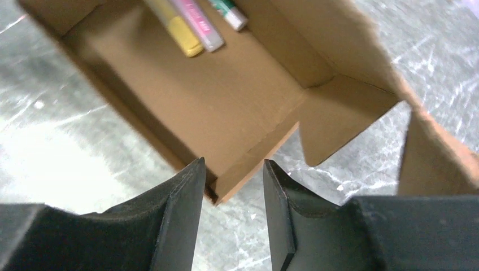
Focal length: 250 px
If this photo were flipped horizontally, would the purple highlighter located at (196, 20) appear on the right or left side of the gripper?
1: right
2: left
1
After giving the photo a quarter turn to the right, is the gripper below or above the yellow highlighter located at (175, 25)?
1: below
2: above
1
